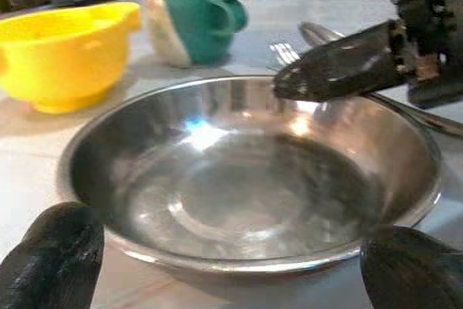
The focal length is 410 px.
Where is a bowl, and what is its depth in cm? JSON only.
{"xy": [209, 175], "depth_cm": 21.4}
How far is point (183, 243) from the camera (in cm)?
17.8
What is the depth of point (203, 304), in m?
0.148
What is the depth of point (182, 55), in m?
0.344
